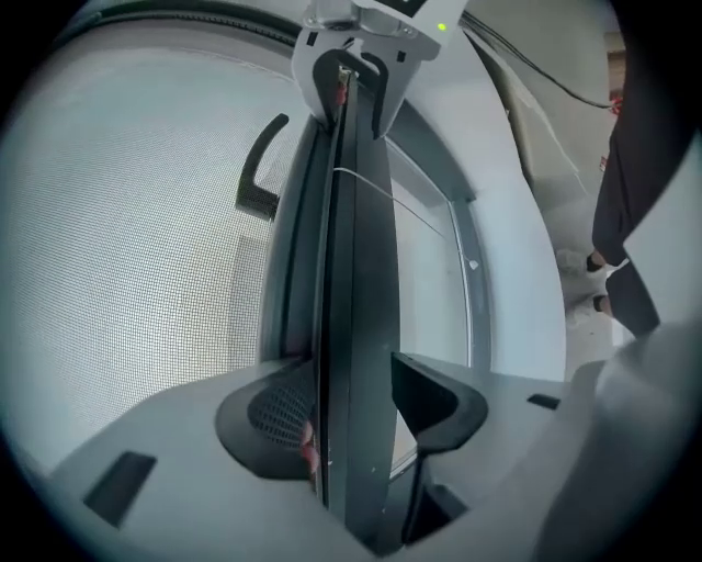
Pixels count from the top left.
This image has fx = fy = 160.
Q: Give me the range from the camera to pixel (283, 343). Report lengths in m.
A: Roughly 0.108 m
Q: The bar at (357, 274) vs pixel (459, 346), which is nearer the lens?
A: The bar at (357, 274)
Q: Quick one: depth of pixel (353, 321), in m?
A: Roughly 0.124 m
Q: What's the z-distance of pixel (459, 211) from the camera, in m?
A: Roughly 0.650 m
Q: Tell me how far into the scene pixel (313, 181) sits, measured from the camera. Report lengths in m.
A: Roughly 0.138 m
Q: Give the 3D distance separating pixel (353, 321) and the bar at (357, 274). Report lengths in m.
A: Roughly 0.037 m
Q: Tell me whether pixel (331, 419) is closer to the camera than pixel (431, 150).
A: Yes
Q: What distance is there between pixel (459, 211) and pixel (459, 346), in m?
A: Roughly 0.579 m
